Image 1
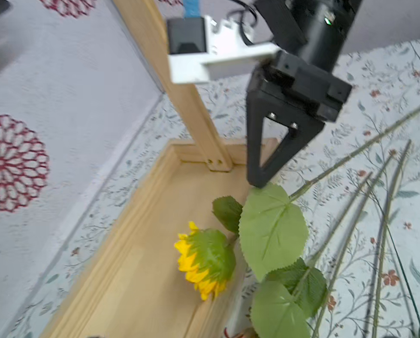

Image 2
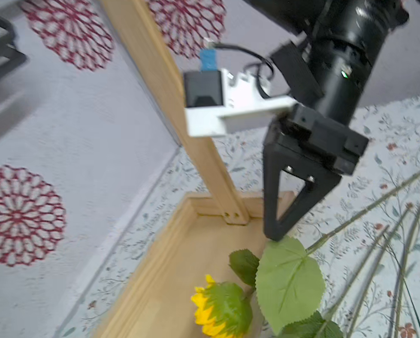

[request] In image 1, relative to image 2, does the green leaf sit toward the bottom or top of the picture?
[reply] Top
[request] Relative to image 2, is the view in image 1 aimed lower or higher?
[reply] Lower
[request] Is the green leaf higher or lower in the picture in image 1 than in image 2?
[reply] Higher
